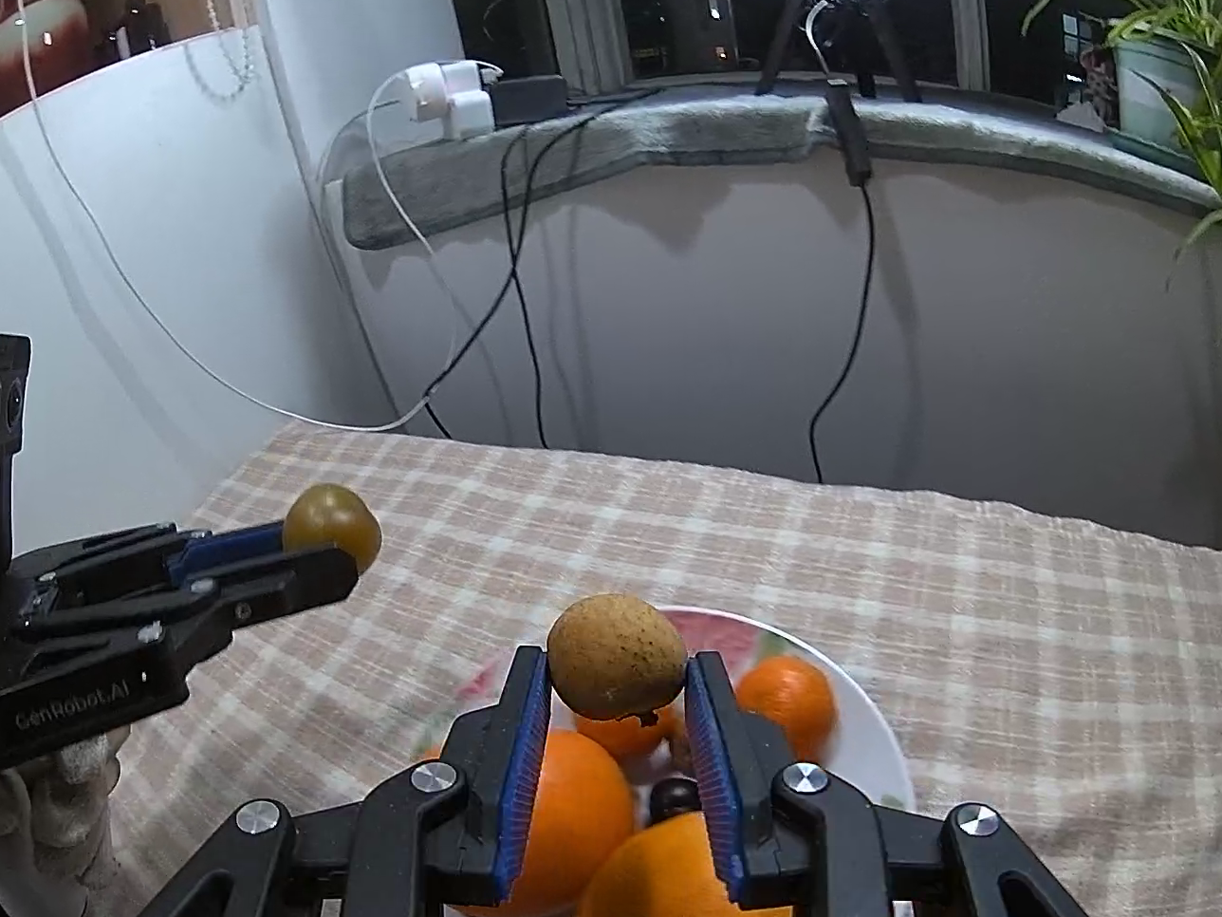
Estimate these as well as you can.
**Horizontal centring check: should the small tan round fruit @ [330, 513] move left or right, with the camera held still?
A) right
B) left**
A

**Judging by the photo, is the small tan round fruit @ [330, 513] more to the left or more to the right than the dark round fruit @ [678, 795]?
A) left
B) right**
A

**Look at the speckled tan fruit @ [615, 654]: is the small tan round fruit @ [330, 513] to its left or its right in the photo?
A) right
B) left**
B

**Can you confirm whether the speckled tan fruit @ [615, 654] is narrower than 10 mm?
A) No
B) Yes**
A

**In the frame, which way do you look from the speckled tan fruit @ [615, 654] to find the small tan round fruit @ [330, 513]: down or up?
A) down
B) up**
B

